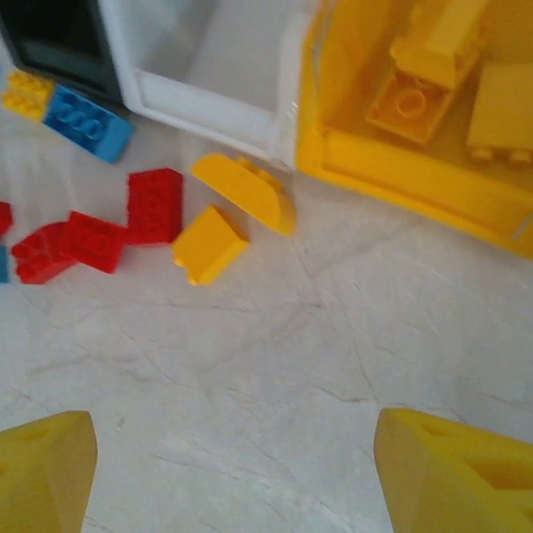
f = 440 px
Range to the yellow bin located at (410,183), in inches? Just the number. -> 7.6
To point the jaws dead-on at the yellow bin located at (410,183), how much should they move horizontally and vertically in the end effector's frame, in inches? Just the number. Count right and down as positive. -> [+3.1, -0.8]
